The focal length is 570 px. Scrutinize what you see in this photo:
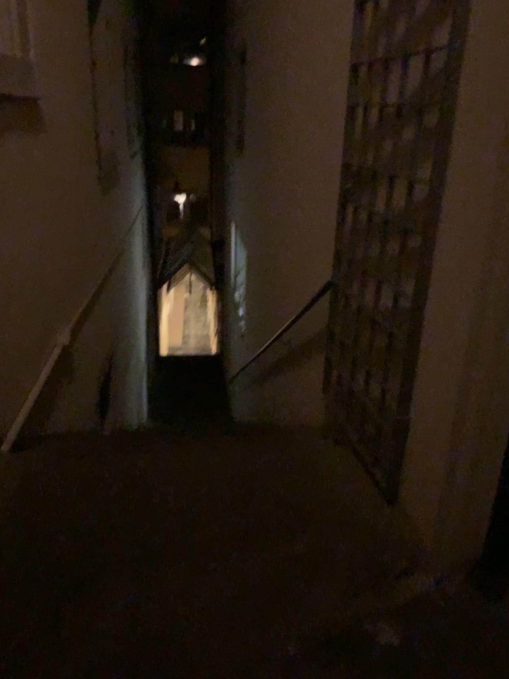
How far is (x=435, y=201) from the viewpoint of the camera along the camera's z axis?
1696 millimetres

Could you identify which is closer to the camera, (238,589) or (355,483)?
(238,589)

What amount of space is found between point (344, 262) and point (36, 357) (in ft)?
6.34

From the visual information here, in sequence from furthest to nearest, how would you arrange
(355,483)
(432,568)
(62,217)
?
(62,217)
(355,483)
(432,568)

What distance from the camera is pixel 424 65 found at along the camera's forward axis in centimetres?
174

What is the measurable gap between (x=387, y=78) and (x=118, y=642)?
2029mm

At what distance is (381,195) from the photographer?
2.13 meters

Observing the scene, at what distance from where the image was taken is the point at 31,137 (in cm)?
313

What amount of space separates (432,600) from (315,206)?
8.70 feet

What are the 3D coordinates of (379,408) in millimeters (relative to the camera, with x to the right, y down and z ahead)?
(486, 269, 2204)

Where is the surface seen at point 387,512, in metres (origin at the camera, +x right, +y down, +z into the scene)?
(0.49, 0.64, 2.10)

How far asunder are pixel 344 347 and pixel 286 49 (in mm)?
2534

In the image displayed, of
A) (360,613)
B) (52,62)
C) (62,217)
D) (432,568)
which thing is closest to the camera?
(360,613)

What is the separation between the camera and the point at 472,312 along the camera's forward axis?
1512mm

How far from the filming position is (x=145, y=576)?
179cm

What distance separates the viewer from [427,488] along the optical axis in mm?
1803

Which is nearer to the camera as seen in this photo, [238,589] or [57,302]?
[238,589]

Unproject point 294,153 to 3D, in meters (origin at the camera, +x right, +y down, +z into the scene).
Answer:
(0.28, -1.30, 3.92)

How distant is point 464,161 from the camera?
4.96 ft

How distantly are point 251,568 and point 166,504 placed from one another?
1.45 feet

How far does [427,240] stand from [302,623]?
3.94 ft

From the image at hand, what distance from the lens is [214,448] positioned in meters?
2.47

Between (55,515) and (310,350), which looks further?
(310,350)
